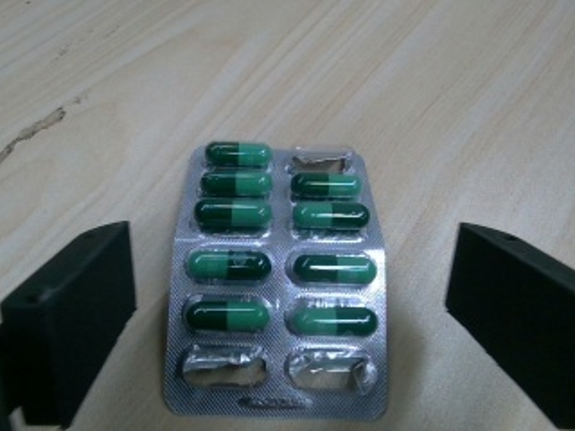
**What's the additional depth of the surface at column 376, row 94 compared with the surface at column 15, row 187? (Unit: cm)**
Roughly 3.1 cm

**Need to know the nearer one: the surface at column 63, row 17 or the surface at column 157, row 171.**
The surface at column 157, row 171

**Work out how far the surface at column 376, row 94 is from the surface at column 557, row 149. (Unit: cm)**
Roughly 6.7 cm

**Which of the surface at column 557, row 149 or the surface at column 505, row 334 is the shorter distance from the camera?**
The surface at column 505, row 334

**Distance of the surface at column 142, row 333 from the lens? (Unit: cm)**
Roughly 10.5 cm

